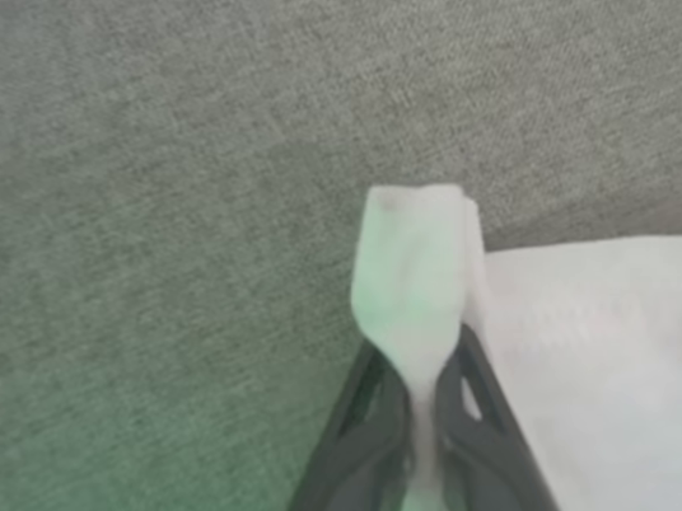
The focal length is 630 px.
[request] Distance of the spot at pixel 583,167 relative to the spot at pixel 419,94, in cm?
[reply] About 3.5 cm.
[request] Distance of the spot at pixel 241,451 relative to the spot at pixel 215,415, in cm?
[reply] About 0.8 cm.
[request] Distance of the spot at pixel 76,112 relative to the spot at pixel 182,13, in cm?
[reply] About 2.6 cm.
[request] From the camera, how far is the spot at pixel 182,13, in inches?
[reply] About 4.7 in.
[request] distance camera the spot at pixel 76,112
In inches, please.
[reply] About 4.6 in.
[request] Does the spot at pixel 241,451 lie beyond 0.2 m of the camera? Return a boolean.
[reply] False
